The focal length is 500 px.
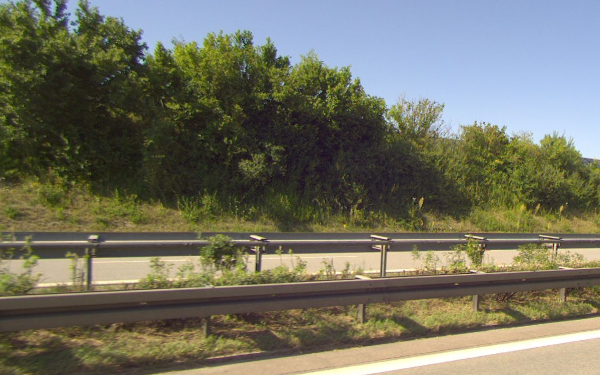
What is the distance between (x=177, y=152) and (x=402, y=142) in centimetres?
1223

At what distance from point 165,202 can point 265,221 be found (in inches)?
168

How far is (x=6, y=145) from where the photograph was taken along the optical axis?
22.0m

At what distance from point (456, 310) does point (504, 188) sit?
27507 millimetres

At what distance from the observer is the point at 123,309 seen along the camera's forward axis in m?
5.04

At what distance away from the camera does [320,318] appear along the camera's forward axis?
636cm

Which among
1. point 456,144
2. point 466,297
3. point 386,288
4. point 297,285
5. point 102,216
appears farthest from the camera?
point 456,144

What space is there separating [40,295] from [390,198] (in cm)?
2369

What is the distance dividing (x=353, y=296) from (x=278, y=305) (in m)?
0.96

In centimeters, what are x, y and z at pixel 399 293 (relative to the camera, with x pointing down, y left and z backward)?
(130, -128, -619)

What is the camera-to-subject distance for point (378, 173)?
2798cm

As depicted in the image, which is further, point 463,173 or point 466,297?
point 463,173

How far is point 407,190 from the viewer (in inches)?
1093

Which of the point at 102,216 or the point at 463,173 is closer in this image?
the point at 102,216

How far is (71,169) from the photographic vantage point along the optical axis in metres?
22.2

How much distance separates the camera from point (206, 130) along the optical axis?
77.4ft

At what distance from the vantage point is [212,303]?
5335 mm

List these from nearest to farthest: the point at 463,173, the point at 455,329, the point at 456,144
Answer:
the point at 455,329 < the point at 463,173 < the point at 456,144

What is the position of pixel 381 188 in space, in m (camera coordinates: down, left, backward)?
(0.01, -4.59, -27.49)

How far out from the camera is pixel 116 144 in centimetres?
2331

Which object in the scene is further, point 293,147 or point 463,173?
point 463,173

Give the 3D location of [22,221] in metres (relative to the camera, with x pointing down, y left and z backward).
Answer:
(1.23, 9.84, -19.55)

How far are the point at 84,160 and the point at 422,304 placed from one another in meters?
18.4
